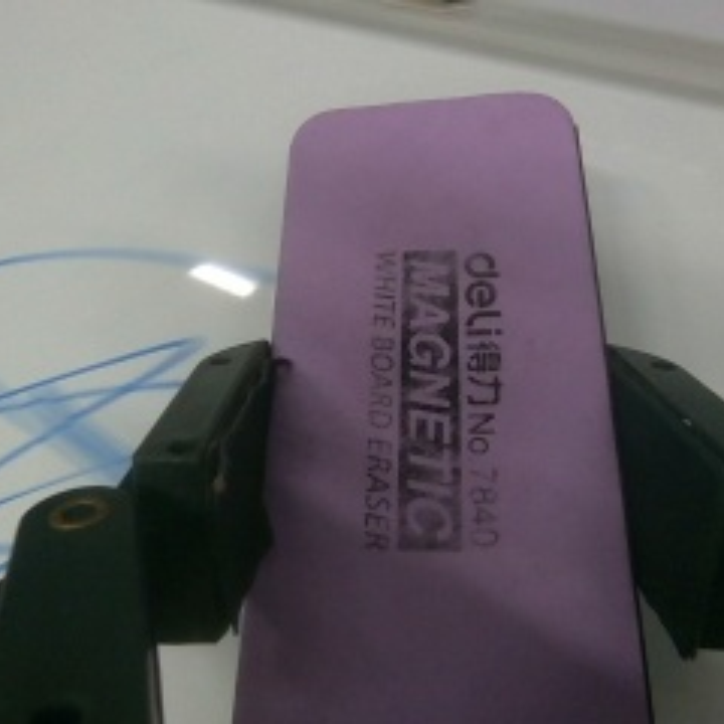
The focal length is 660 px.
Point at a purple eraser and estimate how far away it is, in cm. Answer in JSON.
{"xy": [441, 610], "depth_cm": 7.7}
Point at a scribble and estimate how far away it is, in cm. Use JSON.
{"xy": [49, 408], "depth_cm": 13.8}
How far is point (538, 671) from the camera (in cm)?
7.4
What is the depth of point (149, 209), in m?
0.156
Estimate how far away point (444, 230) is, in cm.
9.3
